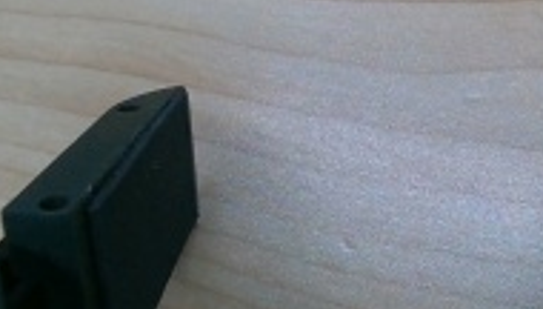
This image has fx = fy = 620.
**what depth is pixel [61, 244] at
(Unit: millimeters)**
66 millimeters

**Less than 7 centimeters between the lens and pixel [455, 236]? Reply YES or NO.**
NO

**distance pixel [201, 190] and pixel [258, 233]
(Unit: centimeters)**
1.3 centimeters

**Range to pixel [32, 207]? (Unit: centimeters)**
6.6 centimeters

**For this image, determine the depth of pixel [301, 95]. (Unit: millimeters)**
114 millimeters

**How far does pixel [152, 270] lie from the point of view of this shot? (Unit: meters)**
0.081 meters

